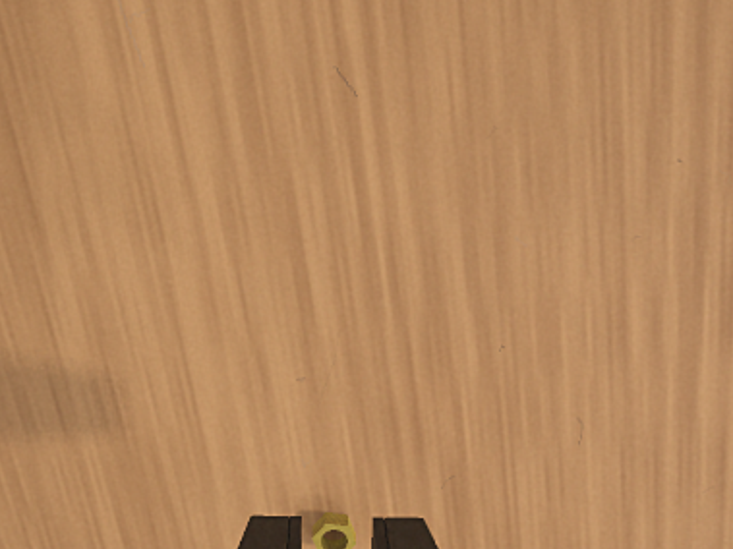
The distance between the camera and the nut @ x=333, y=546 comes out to 16.5 cm.
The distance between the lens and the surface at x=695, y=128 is 14.8 cm.
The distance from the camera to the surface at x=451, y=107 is 14.3 cm.
